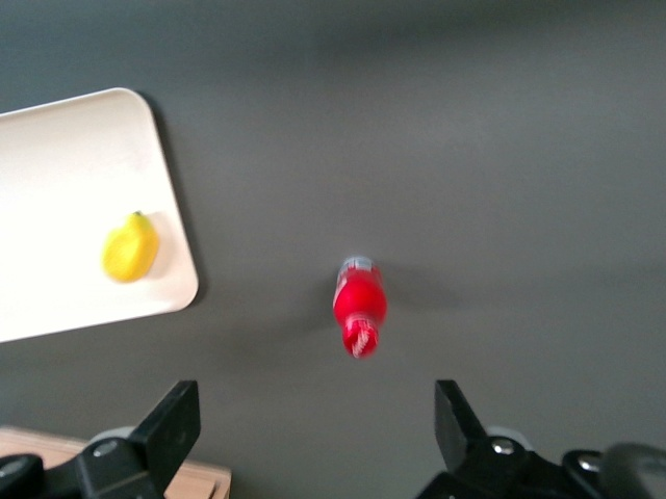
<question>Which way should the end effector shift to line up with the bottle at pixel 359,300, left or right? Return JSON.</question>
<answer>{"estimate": "right"}</answer>
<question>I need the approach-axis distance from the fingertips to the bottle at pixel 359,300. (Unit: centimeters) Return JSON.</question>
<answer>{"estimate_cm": 20.9}</answer>
